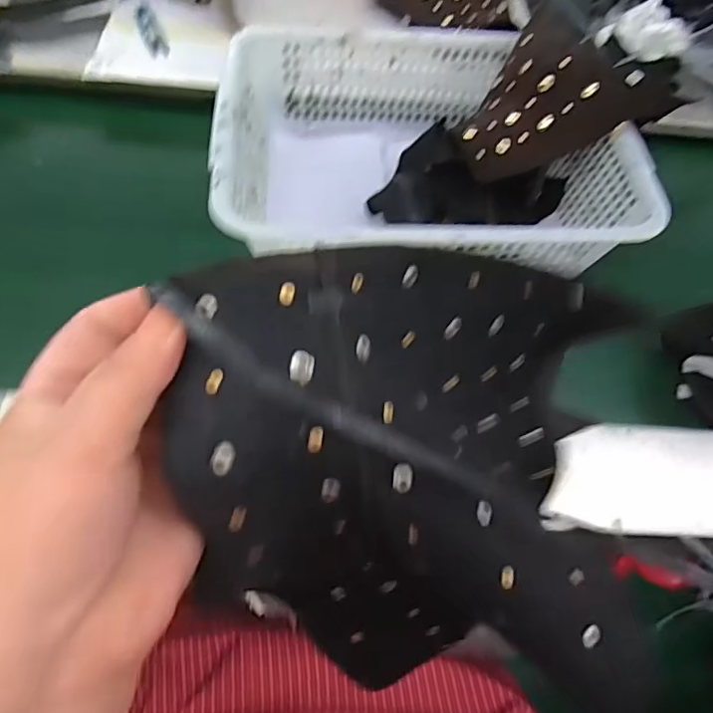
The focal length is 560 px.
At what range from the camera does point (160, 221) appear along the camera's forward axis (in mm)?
721

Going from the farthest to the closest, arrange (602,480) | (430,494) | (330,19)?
(330,19) → (602,480) → (430,494)

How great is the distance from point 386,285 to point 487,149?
0.395m

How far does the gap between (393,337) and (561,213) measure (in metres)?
0.467

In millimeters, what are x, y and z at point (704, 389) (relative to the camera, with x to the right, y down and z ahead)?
(314, 30, 502)

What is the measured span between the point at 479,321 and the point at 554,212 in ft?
1.402

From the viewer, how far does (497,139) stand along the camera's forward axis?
0.538m

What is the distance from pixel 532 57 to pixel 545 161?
3.89 inches

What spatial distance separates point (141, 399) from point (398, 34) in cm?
56.5

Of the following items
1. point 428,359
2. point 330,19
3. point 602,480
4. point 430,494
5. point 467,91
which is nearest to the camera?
point 430,494

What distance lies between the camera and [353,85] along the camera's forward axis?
0.621 metres

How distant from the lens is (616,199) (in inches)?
20.57

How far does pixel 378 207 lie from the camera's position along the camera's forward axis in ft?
1.871

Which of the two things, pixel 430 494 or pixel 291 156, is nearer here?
pixel 430 494

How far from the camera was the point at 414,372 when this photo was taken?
214 millimetres

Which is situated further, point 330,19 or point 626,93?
point 330,19

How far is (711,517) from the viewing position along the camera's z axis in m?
0.435

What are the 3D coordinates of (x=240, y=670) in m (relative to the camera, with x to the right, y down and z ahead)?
(-0.097, 0.264, 0.467)

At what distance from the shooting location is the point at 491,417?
258mm

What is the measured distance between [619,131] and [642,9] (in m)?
0.343

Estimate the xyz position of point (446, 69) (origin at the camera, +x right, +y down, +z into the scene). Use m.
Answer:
(0.100, -0.318, 0.615)

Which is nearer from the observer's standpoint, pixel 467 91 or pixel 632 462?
pixel 632 462

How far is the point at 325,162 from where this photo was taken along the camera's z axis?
0.652m
